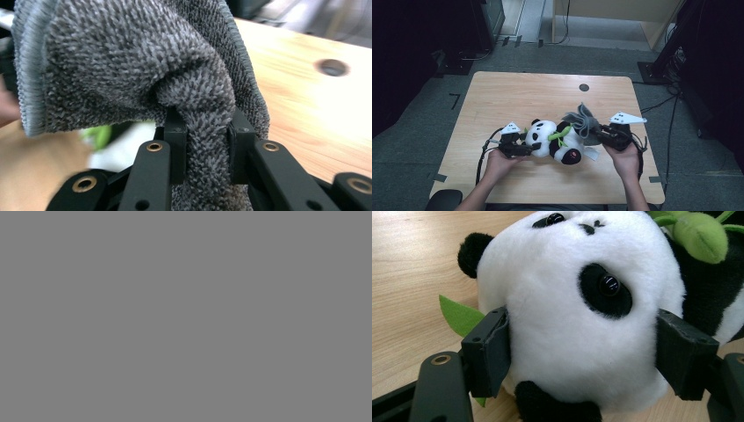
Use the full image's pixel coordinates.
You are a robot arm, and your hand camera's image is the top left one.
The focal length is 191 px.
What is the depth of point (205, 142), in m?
0.080
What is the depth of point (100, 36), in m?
0.070
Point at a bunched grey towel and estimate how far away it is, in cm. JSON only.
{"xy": [133, 66], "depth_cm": 7.5}
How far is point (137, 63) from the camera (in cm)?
7.4
